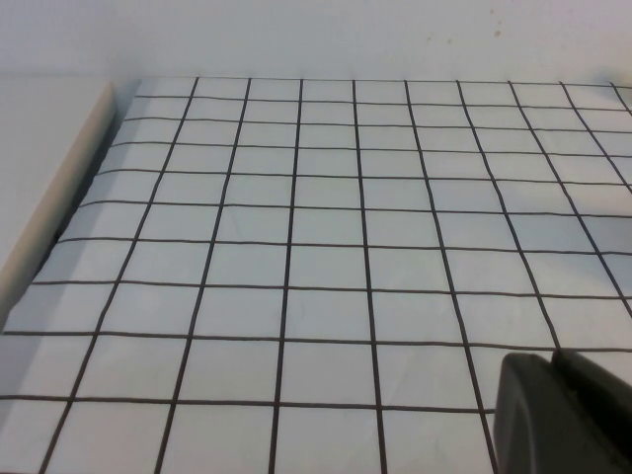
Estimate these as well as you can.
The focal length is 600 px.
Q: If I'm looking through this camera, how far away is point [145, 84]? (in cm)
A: Roughly 53.0 cm.
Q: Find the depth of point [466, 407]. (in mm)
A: 279 mm from the camera.
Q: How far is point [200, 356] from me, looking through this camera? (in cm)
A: The camera is 29.8 cm from point [200, 356].
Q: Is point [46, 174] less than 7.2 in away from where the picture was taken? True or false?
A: False.
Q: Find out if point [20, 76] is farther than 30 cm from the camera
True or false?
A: True.
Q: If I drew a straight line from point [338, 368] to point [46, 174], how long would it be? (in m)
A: Roughly 0.255 m in a straight line.
